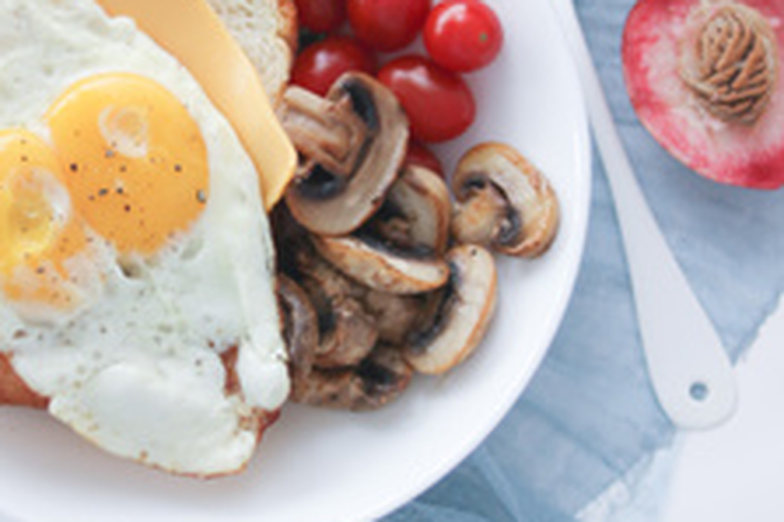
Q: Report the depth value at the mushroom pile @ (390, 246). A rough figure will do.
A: 68 cm
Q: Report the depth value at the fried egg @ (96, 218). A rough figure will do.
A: 65 cm
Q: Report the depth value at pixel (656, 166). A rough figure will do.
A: 71 cm
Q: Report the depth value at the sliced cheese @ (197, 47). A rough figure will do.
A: 67 cm
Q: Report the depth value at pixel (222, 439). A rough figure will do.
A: 65 cm
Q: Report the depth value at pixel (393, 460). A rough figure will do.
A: 67 cm
